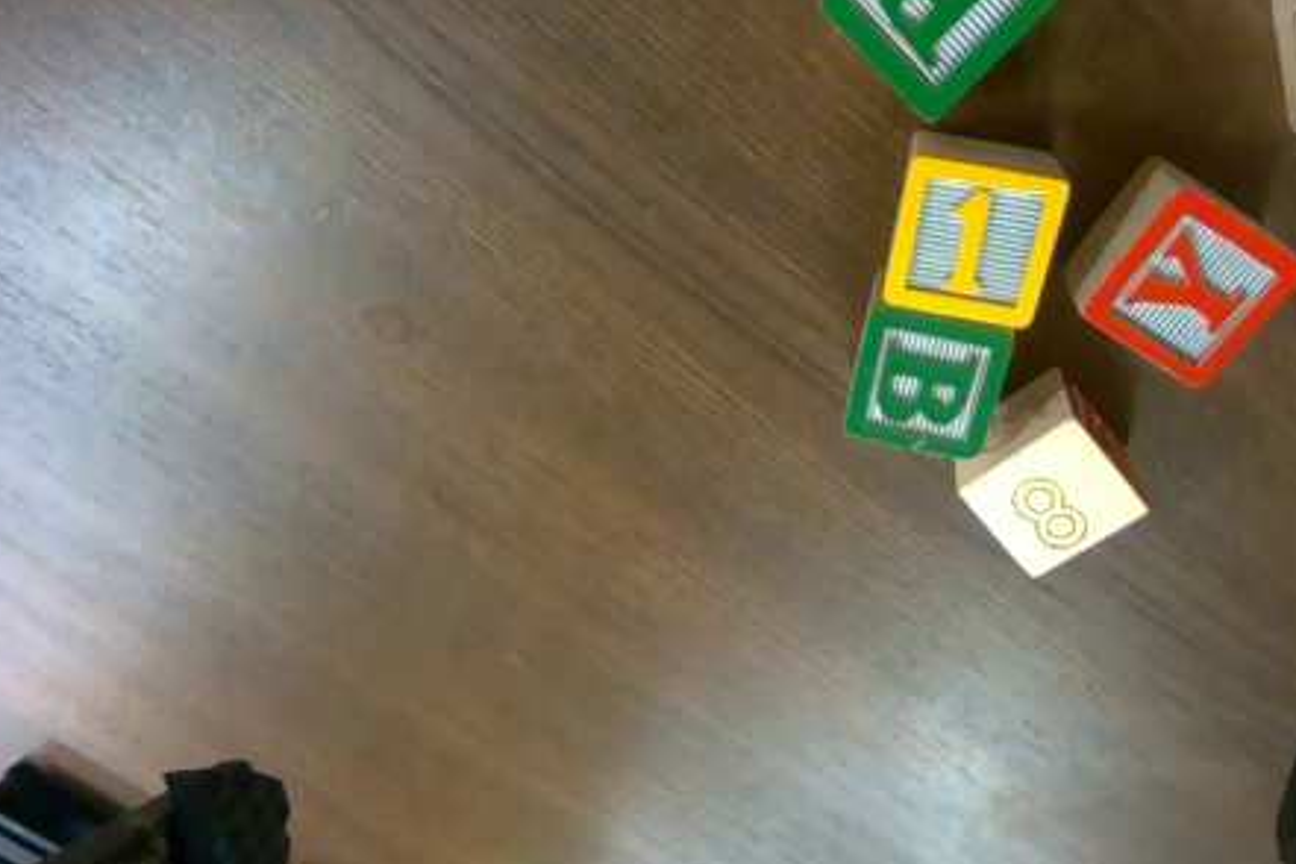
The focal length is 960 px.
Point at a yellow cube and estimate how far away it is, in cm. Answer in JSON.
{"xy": [983, 192], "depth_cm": 17.9}
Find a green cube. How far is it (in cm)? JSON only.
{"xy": [933, 360], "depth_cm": 19.7}
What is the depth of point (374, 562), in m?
0.289
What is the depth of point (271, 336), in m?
0.258
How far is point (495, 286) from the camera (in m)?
0.239
